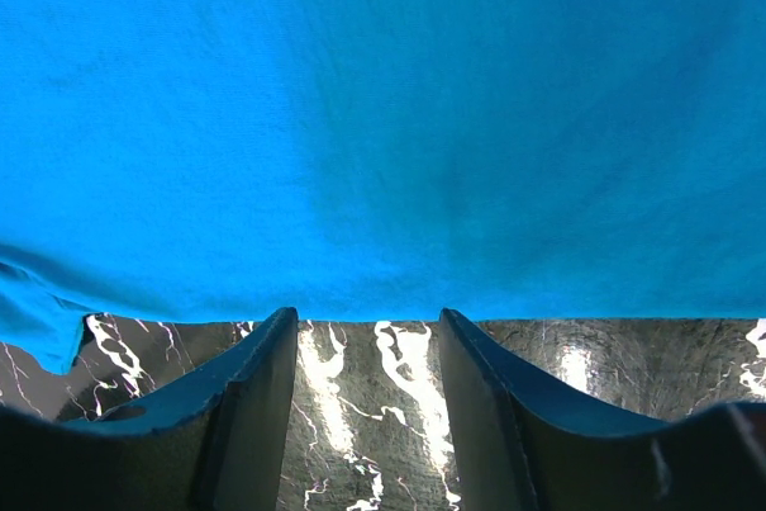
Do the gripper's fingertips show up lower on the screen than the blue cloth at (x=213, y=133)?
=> yes
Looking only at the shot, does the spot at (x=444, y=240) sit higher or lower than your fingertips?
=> higher
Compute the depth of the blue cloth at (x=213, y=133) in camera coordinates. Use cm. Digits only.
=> 17.1
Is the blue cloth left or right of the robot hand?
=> left
